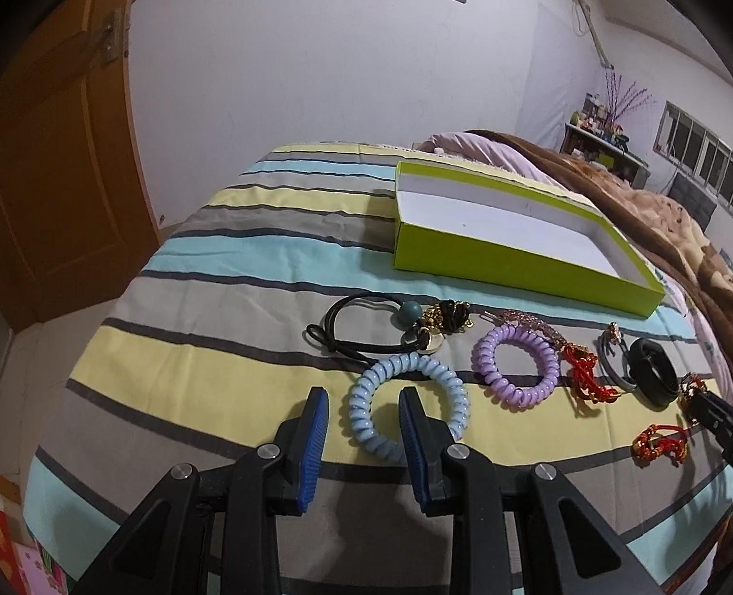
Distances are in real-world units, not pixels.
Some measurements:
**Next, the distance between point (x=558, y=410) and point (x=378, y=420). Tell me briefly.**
Somewhere around 100 millimetres.

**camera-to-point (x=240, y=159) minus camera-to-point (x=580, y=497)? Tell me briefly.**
About 1019 millimetres further away.

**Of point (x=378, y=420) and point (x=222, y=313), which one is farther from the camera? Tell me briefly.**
point (x=222, y=313)

